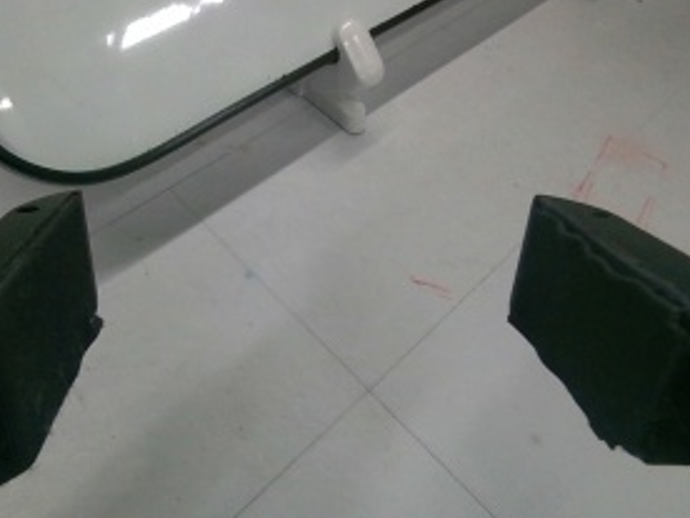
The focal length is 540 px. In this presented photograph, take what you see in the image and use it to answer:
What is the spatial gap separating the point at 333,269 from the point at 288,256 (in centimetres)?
1.5

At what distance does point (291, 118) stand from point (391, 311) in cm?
8.6

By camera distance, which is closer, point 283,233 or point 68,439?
point 68,439

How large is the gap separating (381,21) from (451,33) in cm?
7.3

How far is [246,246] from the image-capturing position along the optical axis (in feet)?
0.564

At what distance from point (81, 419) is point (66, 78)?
88 mm

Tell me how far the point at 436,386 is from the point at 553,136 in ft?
0.410

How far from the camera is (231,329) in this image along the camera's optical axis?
0.155 meters

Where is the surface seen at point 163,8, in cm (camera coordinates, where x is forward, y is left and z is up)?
(14.7, 5.1, 7.0)

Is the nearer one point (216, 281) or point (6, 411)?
point (6, 411)

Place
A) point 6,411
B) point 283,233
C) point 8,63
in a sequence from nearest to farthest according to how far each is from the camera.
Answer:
point 6,411
point 8,63
point 283,233

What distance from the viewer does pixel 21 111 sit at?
0.125m

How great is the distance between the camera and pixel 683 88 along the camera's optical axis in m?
0.266

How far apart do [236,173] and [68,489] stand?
0.365 ft

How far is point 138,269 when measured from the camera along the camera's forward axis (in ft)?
0.522

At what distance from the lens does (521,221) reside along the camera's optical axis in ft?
0.662

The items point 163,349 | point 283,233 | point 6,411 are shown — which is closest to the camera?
point 6,411

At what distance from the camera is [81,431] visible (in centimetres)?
13.0

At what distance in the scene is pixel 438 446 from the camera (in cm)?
15.0

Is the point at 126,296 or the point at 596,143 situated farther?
the point at 596,143

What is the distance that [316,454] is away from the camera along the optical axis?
14.1 cm

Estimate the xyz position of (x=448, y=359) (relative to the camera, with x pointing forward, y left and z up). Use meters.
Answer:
(0.165, -0.030, -0.030)

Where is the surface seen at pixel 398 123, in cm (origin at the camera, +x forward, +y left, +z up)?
(21.7, -2.0, 5.2)
